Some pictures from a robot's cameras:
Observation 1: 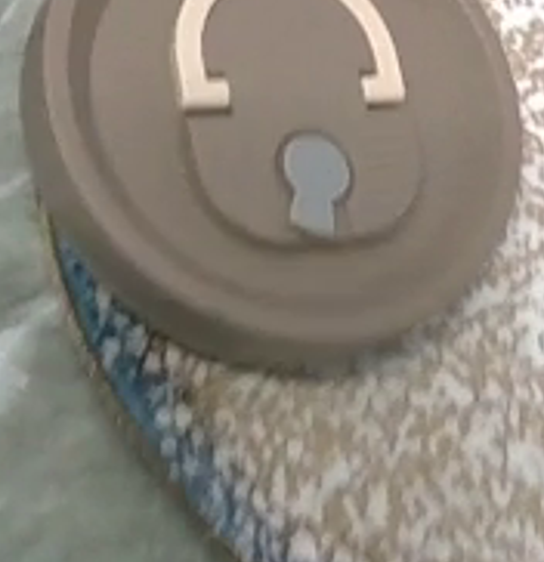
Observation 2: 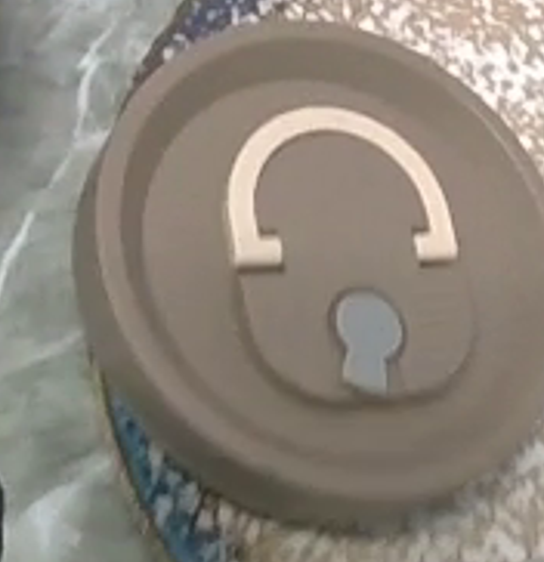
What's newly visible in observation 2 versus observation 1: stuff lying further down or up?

Up.

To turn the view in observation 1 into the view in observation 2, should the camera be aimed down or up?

Up.

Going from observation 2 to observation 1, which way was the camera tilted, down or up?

Down.

